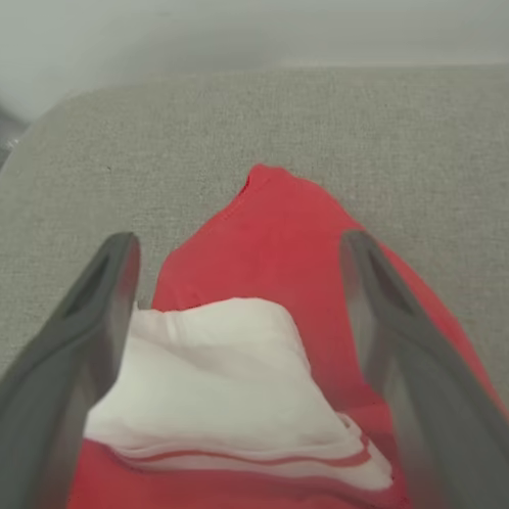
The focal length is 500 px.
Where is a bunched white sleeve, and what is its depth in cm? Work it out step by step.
Location: (222, 389)
Endpoints: (236, 471), (254, 297)
Size in the image = √((254 − 236)² + (471 − 297)²) = 175 px
True size ≈ 6.2 cm
Distance from the camera = focal length × true size ÷ size in the image = 500 × 6.2 ÷ 175 = 17.7 cm
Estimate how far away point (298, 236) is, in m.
0.24
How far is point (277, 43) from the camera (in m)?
0.52
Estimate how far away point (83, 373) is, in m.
0.07
